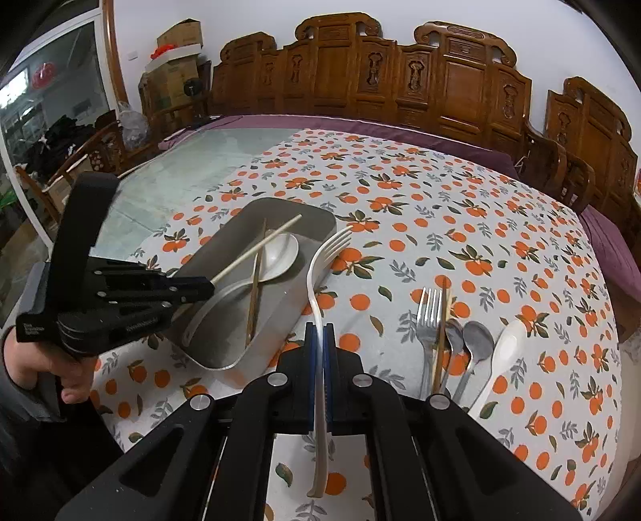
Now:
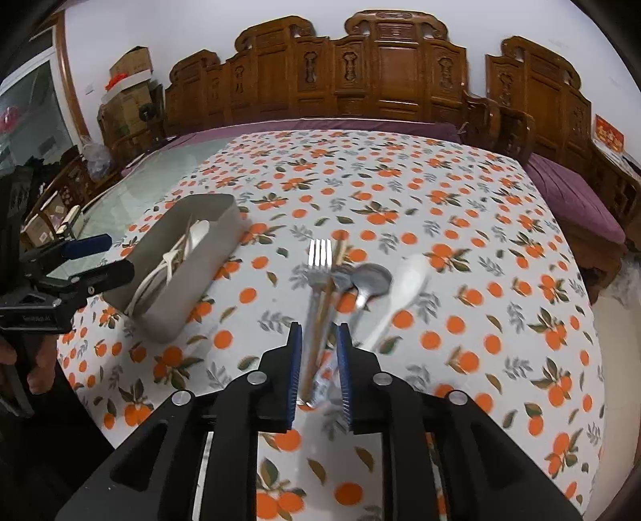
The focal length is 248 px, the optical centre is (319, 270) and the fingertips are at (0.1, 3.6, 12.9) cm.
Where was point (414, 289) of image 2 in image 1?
[511, 355]
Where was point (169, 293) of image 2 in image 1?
[265, 330]
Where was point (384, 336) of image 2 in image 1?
[485, 401]
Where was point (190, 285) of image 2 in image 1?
[282, 323]
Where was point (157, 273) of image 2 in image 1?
[229, 294]
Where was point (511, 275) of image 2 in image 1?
[575, 343]
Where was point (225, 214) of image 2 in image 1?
[333, 237]
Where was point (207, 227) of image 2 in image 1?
[295, 244]
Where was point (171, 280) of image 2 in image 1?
[268, 313]
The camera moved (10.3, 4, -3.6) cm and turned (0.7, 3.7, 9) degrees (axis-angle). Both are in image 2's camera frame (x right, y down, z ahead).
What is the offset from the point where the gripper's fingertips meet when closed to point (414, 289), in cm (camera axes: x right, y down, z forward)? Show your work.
Match in image 1: (511, 355)
Lens distortion: too large to triangulate
Estimated depth ≈ 23.9 cm
Right of the camera ≈ 9.8 cm
Down from the camera ≈ 2.0 cm
From the fingertips = (right, down, depth) - fingertips = (9.8, 2.0, 23.9) - (0.1, 3.6, 12.9) = (9.7, -1.6, 11.0) cm
Would the fingertips close on that exact spot? no
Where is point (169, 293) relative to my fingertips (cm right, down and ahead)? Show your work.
Match in image 1: (265, 330)
Lens distortion: too large to triangulate
Estimated depth ≈ 21.8 cm
Right of the camera ≈ -15.2 cm
Down from the camera ≈ 2.3 cm
From the fingertips = (right, down, depth) - fingertips = (-15.2, 2.3, 21.8) - (0.1, 3.6, 12.9) = (-15.3, -1.3, 8.9) cm
Would the fingertips close on that exact spot? no
